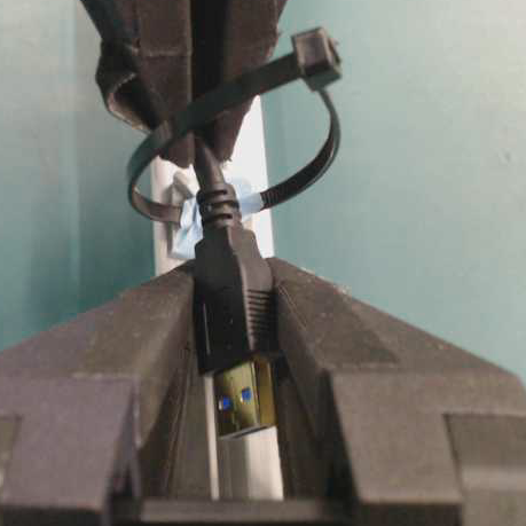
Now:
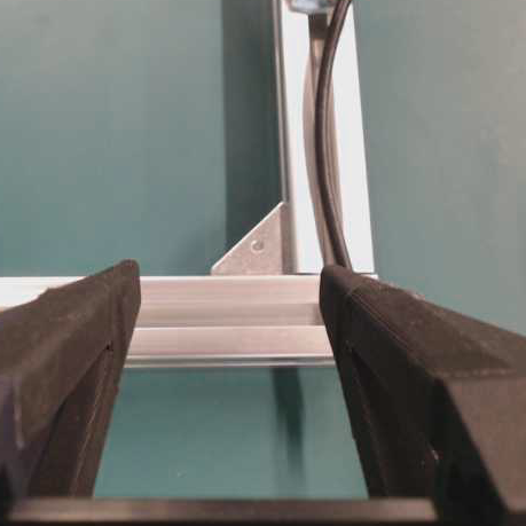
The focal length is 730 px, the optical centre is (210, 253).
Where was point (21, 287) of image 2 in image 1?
out of view
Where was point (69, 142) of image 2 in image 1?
out of view
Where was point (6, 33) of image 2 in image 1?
out of view
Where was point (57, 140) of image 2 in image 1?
out of view
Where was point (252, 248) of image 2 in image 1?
out of view
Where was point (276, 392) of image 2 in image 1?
out of view
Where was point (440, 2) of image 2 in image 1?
[413, 187]
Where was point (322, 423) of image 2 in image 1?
out of view
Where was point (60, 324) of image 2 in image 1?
on the gripper
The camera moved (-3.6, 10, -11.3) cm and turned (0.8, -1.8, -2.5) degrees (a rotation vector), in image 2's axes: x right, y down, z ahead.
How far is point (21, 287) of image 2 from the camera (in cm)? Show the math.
Same point in image 1: out of view, so can't triangulate
Depth ≈ 25.3 cm
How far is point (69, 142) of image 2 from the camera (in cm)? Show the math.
Same point in image 1: out of view, so can't triangulate
Depth ≈ 30.0 cm
